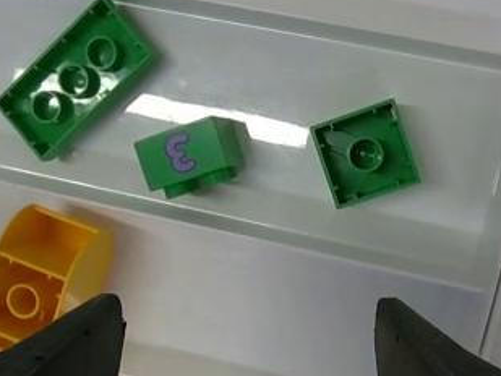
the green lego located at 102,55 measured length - 6.5 cm.
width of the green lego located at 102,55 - 3.3 cm.
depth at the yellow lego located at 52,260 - 23.7 cm.
